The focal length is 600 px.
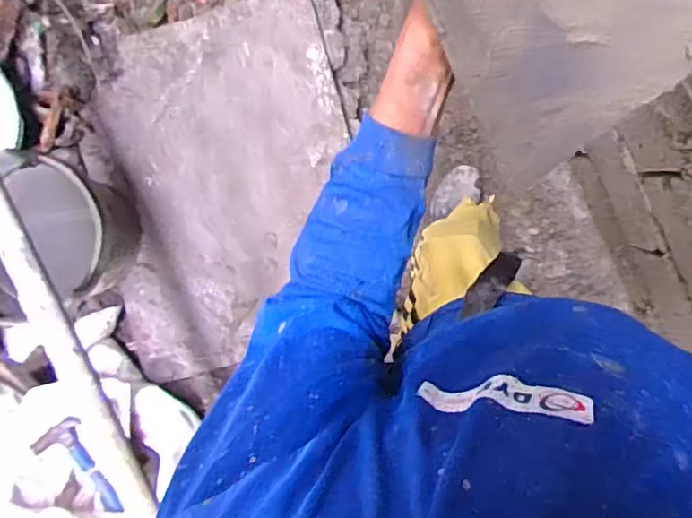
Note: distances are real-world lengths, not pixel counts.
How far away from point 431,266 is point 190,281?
2.932ft

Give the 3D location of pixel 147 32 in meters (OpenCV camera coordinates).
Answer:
(-0.458, -0.524, 1.382)

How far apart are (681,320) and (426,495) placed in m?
1.144

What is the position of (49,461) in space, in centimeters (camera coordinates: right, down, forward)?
(-58.4, 39.9, 123.2)

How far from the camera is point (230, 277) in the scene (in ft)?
4.791

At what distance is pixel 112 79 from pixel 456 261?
1.088 meters

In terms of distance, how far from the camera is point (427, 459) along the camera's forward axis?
0.276 metres

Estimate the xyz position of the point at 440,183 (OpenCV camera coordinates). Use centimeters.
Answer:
(23.0, -18.5, 144.9)

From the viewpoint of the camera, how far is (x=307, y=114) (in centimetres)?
138.3

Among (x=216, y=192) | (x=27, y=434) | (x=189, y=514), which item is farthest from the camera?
(x=216, y=192)

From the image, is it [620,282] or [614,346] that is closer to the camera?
[614,346]

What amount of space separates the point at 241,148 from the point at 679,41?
3.706ft

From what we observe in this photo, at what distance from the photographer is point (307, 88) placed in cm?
136.0

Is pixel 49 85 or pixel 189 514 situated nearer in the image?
pixel 189 514

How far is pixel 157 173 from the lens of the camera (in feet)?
4.700

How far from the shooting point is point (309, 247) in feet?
1.508

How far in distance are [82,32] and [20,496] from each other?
3.270ft

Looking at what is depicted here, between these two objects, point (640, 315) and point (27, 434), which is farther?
point (640, 315)

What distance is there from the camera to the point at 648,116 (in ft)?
3.021

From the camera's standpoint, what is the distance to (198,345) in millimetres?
1475

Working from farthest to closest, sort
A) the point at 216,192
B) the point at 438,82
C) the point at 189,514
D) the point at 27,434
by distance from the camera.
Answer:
the point at 216,192 → the point at 27,434 → the point at 438,82 → the point at 189,514

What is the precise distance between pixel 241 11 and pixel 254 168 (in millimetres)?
355

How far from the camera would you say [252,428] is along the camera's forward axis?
11.92 inches
